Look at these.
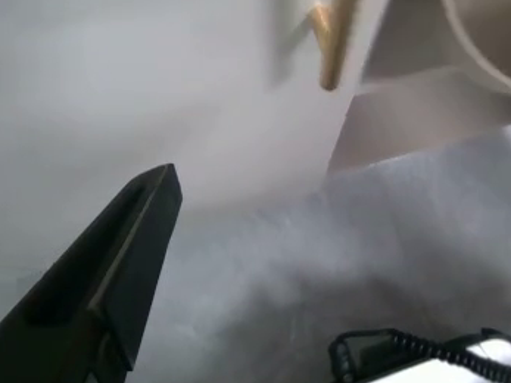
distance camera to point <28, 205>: 39 cm.
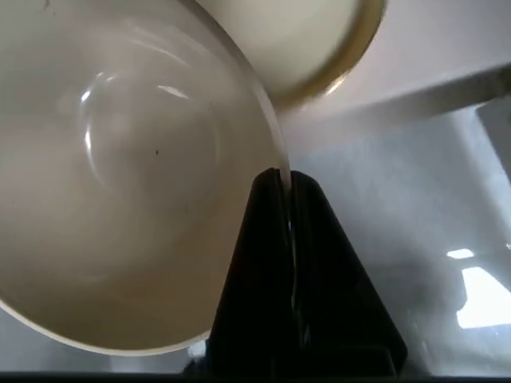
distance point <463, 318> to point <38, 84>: 70 cm.
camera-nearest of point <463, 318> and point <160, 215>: Point <160, 215>.
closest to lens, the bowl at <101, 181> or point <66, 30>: Point <66, 30>.
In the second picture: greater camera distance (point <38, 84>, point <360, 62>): Point <360, 62>.
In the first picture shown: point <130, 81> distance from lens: 24 cm.
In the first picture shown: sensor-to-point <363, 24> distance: 25 cm.
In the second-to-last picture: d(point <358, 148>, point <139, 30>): 52 cm.
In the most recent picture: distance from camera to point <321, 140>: 51 cm.
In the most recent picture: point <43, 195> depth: 17 cm.
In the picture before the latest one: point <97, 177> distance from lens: 37 cm.
